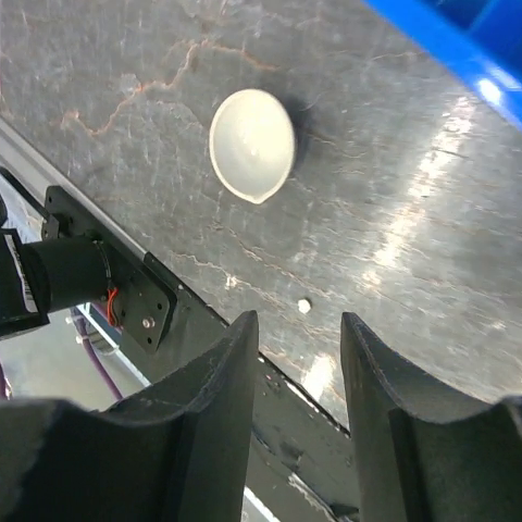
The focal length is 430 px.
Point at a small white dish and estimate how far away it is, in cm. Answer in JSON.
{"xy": [250, 135], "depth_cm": 26.5}
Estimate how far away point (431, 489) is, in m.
0.056
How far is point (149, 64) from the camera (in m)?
0.324
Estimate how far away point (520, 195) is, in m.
0.202
